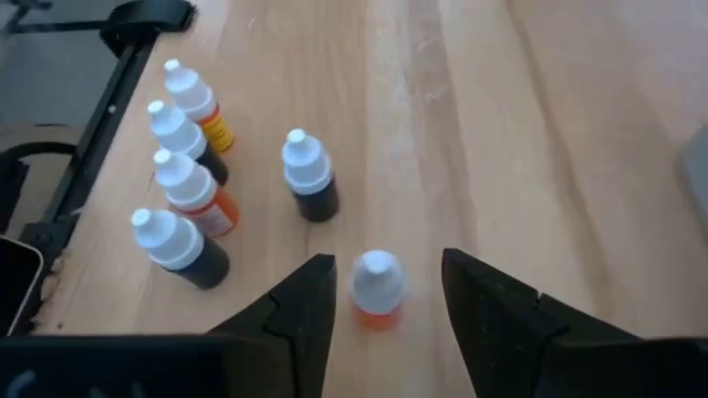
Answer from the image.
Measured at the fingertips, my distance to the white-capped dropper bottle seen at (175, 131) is 9.7 cm.
